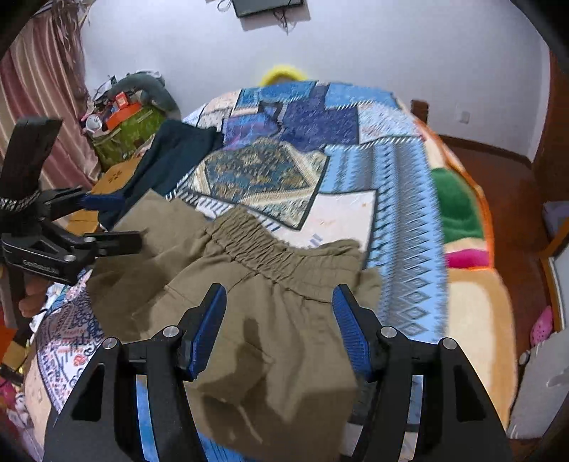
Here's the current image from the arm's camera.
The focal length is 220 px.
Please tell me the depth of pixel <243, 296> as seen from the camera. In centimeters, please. 18.1cm
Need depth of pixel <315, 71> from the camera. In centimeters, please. 106.7cm
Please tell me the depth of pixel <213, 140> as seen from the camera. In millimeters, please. 466mm
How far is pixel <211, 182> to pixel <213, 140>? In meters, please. 0.197m
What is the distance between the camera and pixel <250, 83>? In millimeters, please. 1209mm
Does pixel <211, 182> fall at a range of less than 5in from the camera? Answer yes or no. No
